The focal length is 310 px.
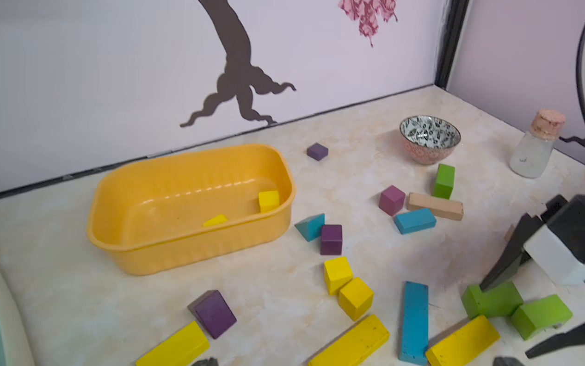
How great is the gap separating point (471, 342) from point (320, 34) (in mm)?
646

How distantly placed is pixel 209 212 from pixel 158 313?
0.512 feet

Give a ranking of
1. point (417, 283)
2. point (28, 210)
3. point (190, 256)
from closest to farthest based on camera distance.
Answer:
point (417, 283) < point (190, 256) < point (28, 210)

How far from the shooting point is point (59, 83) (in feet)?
1.840

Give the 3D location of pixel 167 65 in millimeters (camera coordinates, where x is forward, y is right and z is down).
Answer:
(613, -211, -192)

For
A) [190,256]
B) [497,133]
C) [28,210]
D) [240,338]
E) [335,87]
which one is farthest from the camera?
[335,87]

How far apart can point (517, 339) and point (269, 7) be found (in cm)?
66.6

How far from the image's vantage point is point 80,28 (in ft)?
1.767

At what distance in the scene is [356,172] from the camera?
57.4 centimetres

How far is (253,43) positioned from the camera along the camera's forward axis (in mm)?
662

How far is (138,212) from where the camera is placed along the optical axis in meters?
0.509

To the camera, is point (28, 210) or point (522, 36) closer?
point (28, 210)

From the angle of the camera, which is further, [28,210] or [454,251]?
[28,210]

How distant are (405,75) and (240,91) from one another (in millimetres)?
495

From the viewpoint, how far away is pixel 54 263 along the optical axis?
1.488 feet

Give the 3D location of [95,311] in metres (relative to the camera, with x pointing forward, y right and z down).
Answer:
(0.396, -0.217, 0.139)

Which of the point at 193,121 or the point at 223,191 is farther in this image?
the point at 193,121

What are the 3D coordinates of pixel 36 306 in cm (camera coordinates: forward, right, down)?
(40.7, -28.2, 13.3)

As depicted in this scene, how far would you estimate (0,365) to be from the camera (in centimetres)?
31.0

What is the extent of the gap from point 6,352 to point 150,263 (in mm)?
129

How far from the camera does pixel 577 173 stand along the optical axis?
1.763ft

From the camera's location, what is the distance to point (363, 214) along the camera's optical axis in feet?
1.601

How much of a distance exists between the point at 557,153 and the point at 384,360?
0.607 metres
